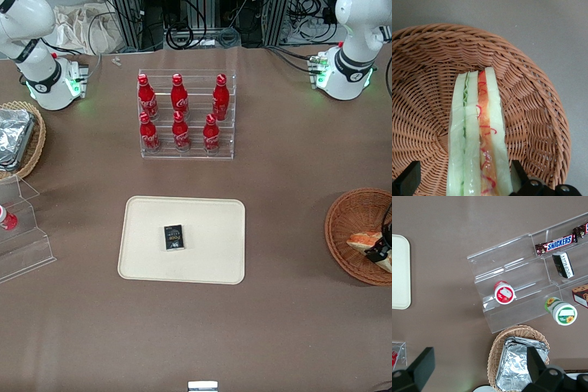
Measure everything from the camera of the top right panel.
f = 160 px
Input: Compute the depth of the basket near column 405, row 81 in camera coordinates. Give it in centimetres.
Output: 21.5 centimetres.
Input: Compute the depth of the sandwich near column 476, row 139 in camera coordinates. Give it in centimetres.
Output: 13.3 centimetres.
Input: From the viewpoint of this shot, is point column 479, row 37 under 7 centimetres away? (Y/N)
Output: N.
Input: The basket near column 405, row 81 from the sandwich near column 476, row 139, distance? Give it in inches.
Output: 5.7 inches.
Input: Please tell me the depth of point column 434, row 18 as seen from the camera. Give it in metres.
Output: 0.216 metres.
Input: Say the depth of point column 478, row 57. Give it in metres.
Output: 0.189 metres.
